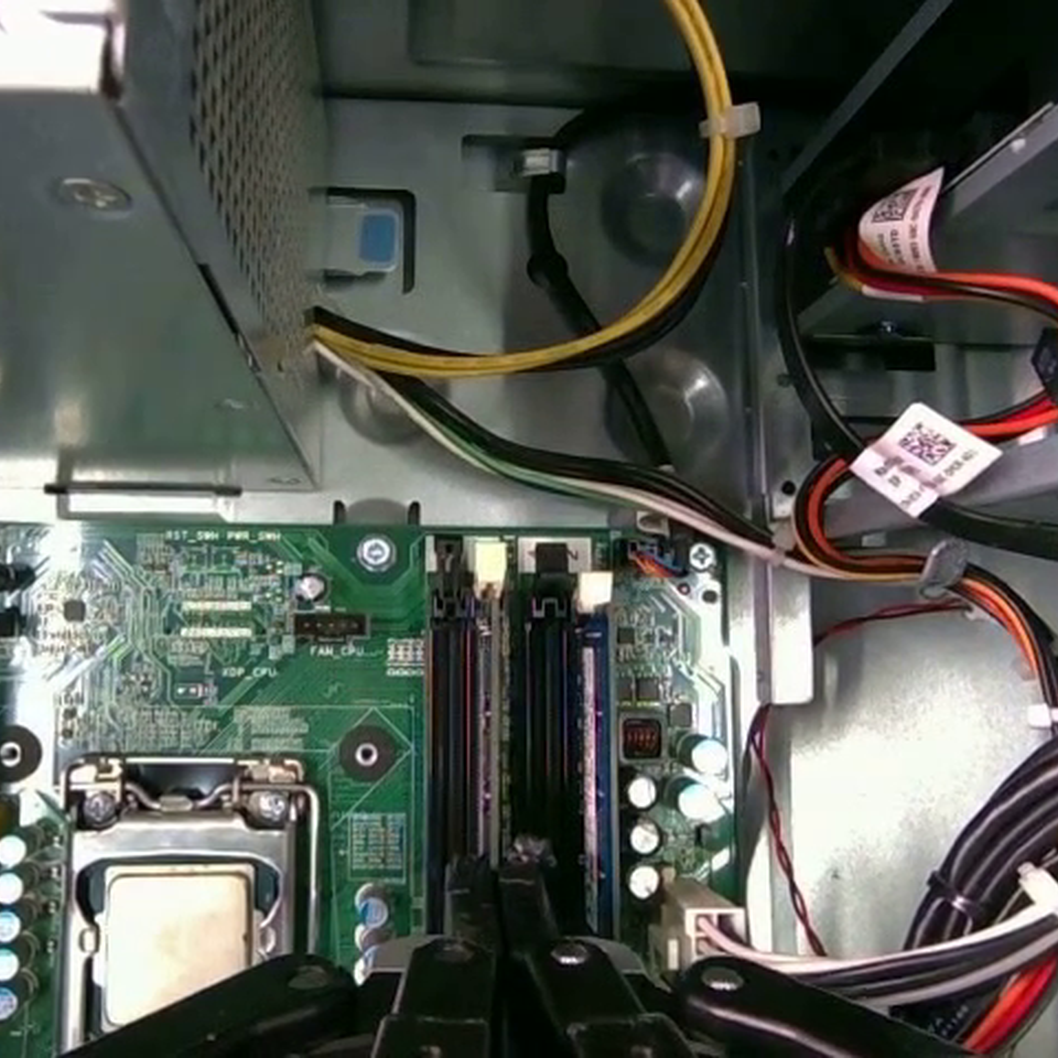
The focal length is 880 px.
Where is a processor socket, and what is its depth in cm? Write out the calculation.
Pixel: (175, 920)
Edge pixels: (102, 947), (254, 942)
Size in the image = √((254 - 102)² + (947 - 942)²) = 152 px
Real size ≈ 3.1 cm
Depth = focal length · real size / size in the image = 880 · 3.1 / 152 = 17.9 cm
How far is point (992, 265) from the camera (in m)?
0.165
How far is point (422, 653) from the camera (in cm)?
19.1
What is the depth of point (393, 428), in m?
0.206
